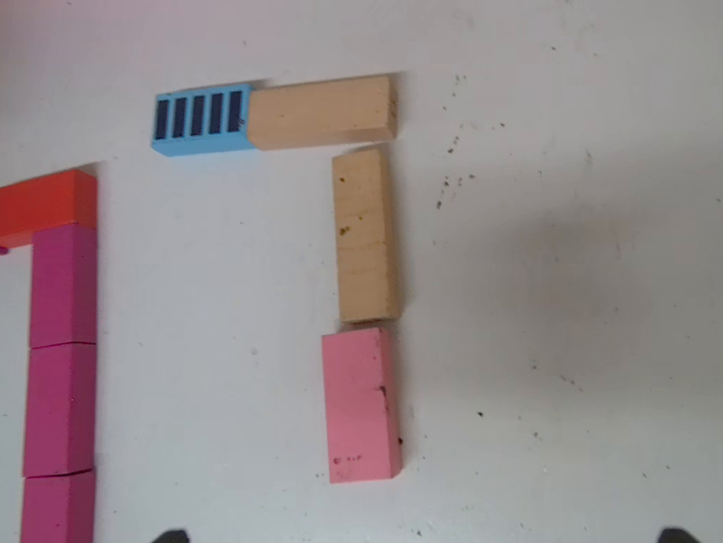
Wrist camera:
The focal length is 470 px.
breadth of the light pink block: 32 millimeters
